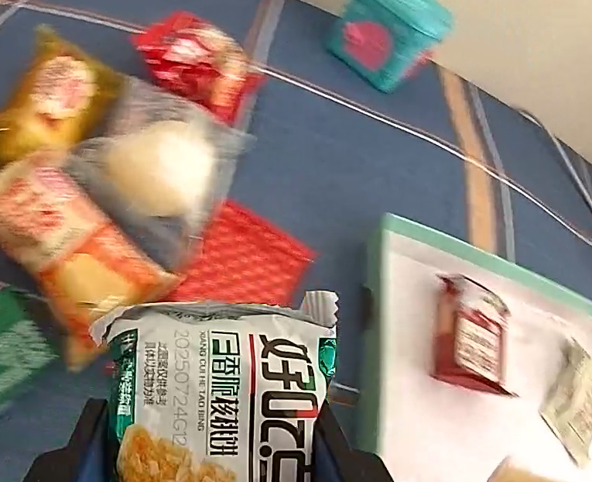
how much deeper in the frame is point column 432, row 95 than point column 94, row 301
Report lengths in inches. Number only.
10.4

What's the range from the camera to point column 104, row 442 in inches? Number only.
3.7

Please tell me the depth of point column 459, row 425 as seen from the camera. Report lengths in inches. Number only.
10.4

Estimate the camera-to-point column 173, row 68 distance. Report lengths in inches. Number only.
11.2

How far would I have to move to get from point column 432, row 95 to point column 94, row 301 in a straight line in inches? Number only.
15.2

